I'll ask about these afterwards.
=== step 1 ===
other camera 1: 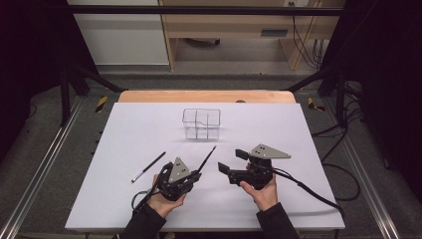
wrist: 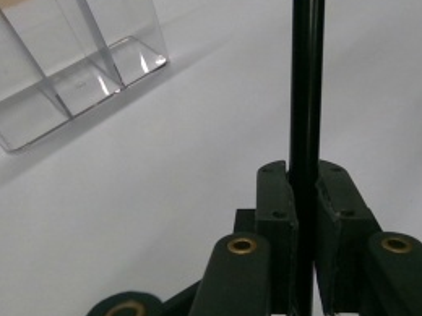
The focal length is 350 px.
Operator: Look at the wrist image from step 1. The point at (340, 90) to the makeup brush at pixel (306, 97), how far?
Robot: 18.3 cm
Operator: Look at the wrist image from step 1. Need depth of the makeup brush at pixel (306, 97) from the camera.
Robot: 7.1 cm
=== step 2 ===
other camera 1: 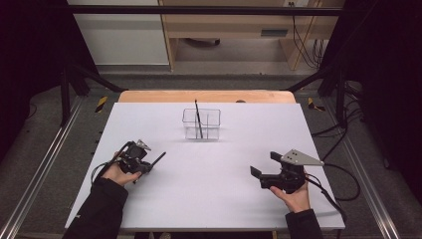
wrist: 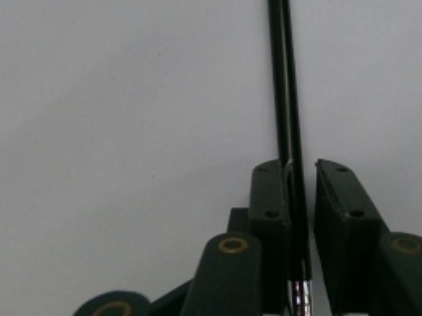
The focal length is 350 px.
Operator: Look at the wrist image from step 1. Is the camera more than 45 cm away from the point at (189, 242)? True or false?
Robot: false
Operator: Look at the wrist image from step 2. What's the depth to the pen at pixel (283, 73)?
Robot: 11.2 cm
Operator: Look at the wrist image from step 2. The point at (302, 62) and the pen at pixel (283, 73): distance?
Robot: 0.9 cm
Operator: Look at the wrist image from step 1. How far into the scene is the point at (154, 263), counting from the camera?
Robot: 17.9 cm
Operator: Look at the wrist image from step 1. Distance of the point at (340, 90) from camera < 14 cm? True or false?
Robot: false
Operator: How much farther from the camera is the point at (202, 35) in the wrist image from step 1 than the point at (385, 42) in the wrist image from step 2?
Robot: 18.9 cm
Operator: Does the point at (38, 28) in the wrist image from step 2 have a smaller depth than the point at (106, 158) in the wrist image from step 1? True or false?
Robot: true
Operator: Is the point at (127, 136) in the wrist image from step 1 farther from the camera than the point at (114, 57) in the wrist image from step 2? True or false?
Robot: true
